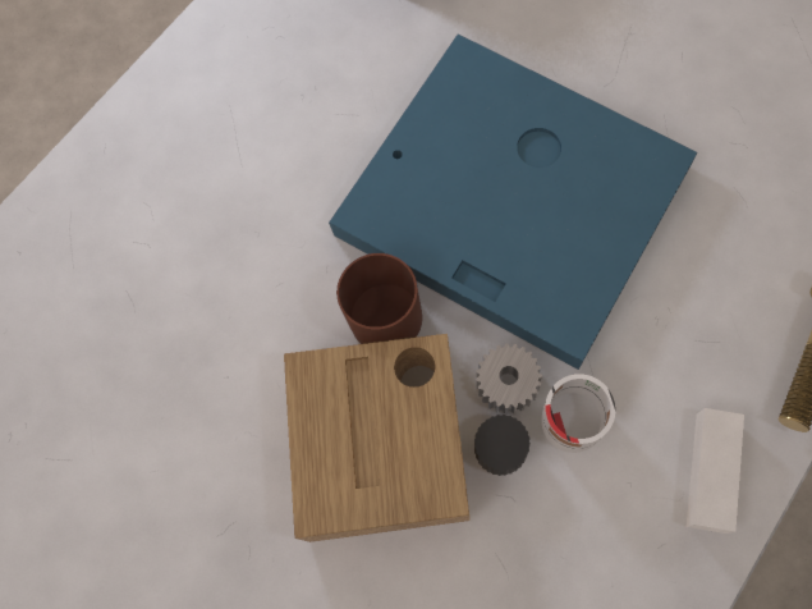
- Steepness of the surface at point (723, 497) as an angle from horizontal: 0°
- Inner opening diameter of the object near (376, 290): 4.5 centimeters
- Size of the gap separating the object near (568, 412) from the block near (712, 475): 5.6 centimeters
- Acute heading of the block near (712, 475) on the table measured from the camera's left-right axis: 79°
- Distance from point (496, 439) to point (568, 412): 5.5 centimeters
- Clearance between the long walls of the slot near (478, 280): 1.4 centimeters
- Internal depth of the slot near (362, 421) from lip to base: 0.5 centimeters
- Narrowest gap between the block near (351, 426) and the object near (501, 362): 1.4 centimeters
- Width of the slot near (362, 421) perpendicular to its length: 1.4 centimeters
